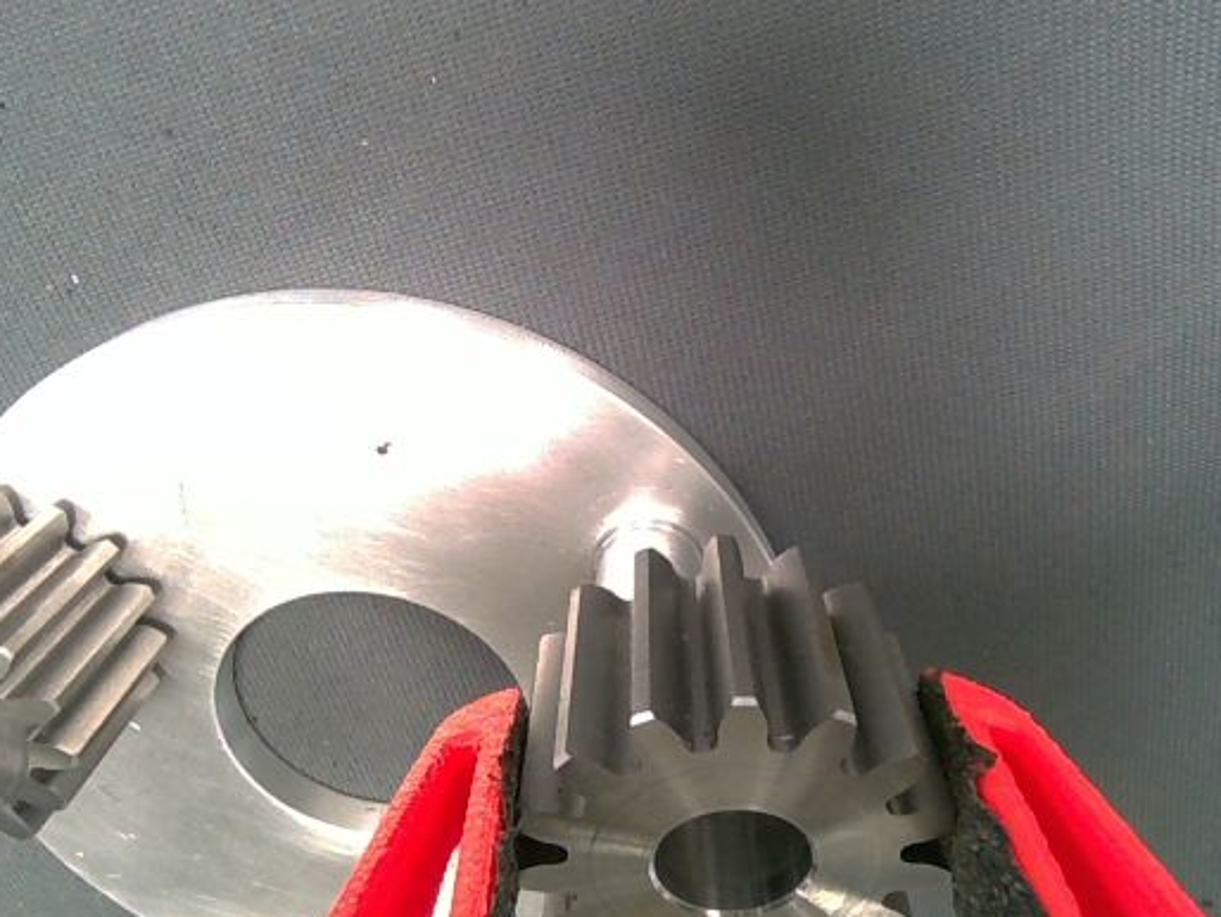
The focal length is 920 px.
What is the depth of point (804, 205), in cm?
11.6
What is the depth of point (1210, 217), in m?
0.117
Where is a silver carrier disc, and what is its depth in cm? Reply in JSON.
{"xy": [288, 447], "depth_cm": 12.5}
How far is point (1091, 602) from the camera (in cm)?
14.2
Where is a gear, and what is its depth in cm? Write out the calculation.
Location: (737, 804)
Endpoints: (527, 757), (938, 769)
Apparent size = √((938 − 527)² + (769 − 757)²) = 411 px
True size ≈ 3.8 cm
Depth = focal length × true size ÷ apparent size = 920 × 3.8 ÷ 411 = 8.5 cm
